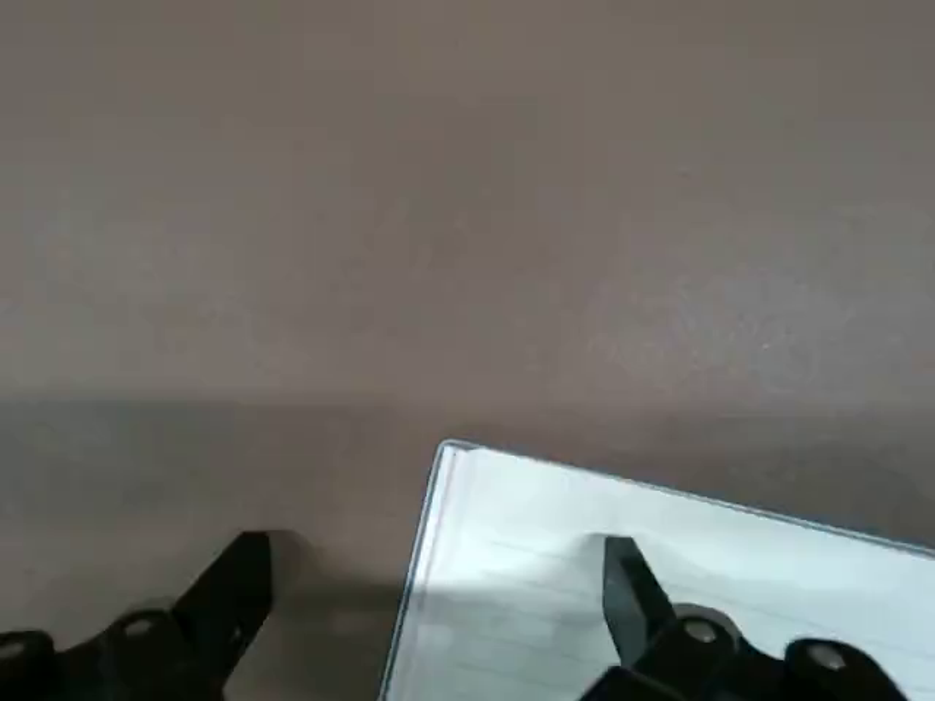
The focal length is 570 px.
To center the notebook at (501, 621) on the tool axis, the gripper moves 1.6 centimeters to the right and 1.3 centimeters down.
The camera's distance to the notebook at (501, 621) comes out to 14.2 centimeters.
